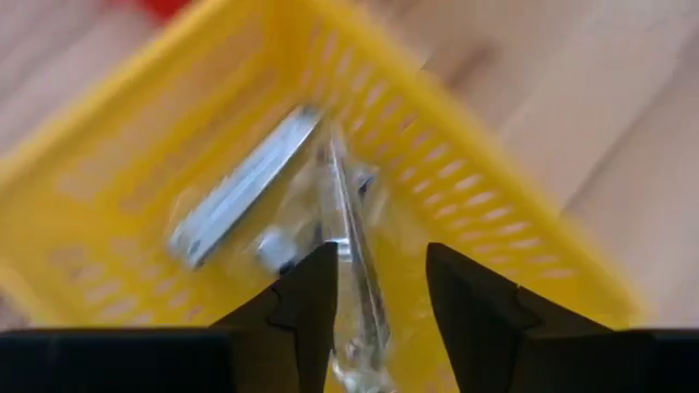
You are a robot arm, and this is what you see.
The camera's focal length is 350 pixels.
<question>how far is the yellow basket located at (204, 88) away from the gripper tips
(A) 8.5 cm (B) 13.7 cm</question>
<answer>A</answer>
